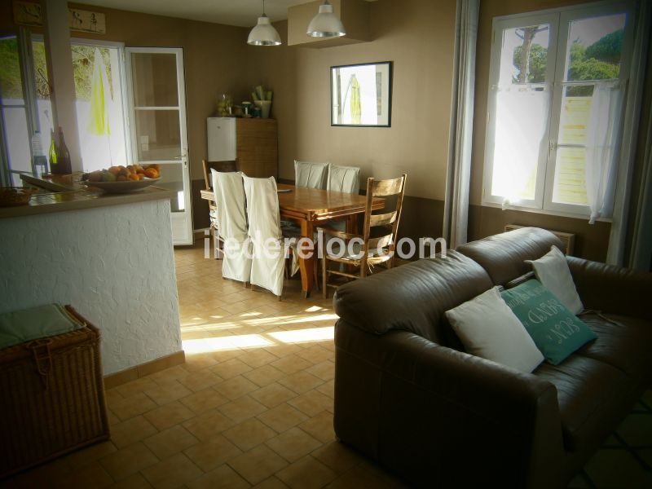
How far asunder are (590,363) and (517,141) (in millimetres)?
2320

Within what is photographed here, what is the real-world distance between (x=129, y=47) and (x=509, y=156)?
413 centimetres

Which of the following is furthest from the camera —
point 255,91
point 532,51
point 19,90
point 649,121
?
point 255,91

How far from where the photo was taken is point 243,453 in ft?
7.38

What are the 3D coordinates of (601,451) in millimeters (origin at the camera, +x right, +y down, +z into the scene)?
(1233, 926, 2229)

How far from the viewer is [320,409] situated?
102 inches

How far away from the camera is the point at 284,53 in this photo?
6043 mm

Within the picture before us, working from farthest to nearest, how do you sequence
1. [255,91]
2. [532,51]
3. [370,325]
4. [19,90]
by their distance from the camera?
[255,91], [19,90], [532,51], [370,325]

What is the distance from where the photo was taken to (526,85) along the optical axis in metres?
3.90

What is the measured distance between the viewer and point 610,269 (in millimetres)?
2867

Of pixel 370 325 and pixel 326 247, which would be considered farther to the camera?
pixel 326 247

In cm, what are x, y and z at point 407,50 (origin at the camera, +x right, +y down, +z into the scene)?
(78, -185, 474)

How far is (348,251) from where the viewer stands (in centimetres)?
413

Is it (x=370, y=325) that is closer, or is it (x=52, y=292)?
(x=370, y=325)

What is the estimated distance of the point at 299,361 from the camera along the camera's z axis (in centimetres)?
312

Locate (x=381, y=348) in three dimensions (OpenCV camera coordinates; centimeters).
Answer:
(22, 41, 195)

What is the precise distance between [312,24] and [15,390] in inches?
124

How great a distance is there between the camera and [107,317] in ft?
8.84

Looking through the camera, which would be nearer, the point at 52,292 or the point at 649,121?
the point at 52,292

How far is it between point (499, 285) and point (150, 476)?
6.13 feet

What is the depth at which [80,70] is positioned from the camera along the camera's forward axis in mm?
6594

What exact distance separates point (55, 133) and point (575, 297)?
10.9ft

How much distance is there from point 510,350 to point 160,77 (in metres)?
5.07
